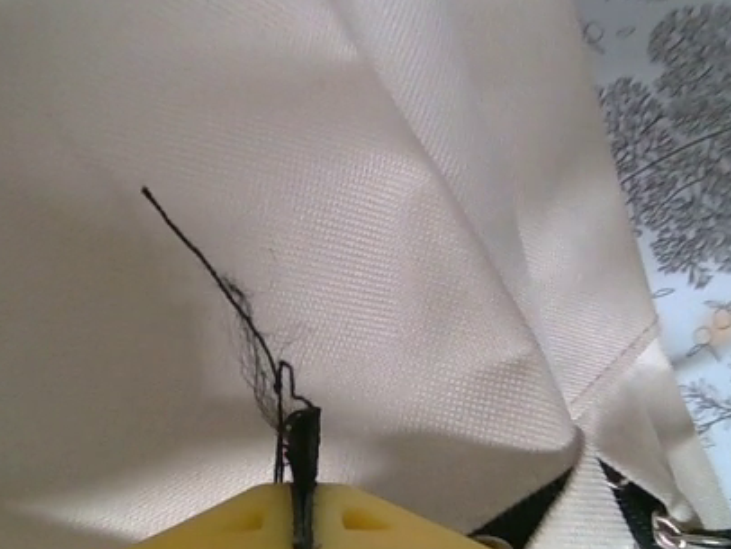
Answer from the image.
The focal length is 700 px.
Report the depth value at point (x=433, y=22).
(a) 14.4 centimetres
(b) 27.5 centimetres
a
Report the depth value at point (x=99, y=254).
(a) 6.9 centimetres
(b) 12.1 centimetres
b
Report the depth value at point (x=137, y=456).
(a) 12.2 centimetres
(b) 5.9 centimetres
a
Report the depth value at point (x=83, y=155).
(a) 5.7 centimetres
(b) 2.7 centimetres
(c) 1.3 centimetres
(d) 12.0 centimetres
d
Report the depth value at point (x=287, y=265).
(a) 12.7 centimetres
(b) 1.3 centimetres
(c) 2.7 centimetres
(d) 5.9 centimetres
a
